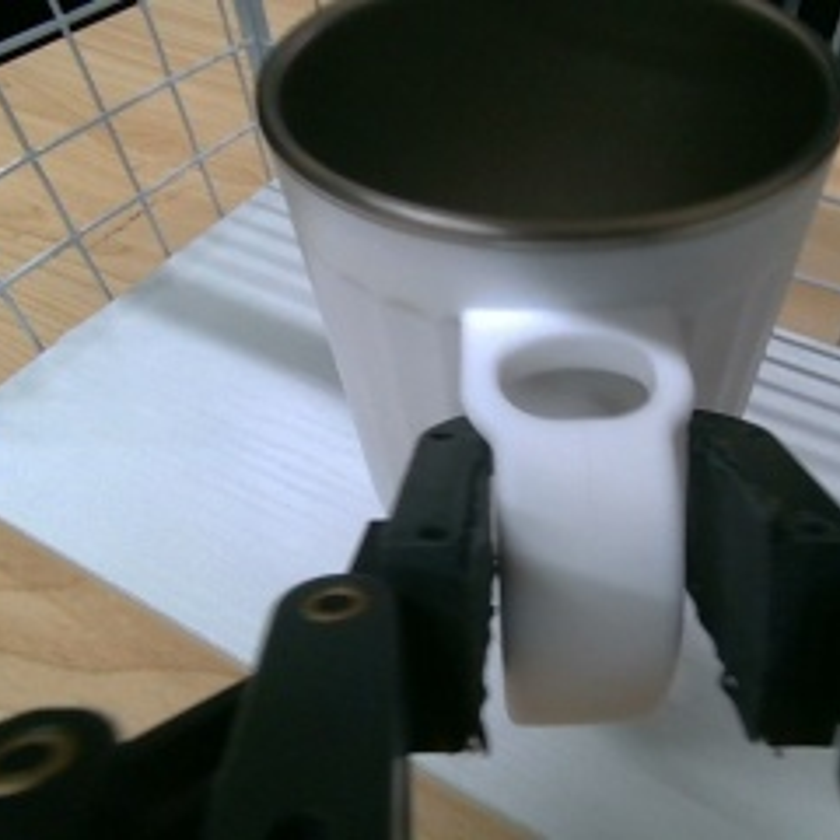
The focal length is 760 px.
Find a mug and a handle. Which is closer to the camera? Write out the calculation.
Mug: at (558, 155), depth ≈ 16.4 cm
Handle: at (575, 383), depth ≈ 8.6 cm
Depths: 8.6 < 16.4
Answer: handle
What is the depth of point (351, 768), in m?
0.048
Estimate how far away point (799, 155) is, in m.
0.083
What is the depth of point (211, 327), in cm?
22.7
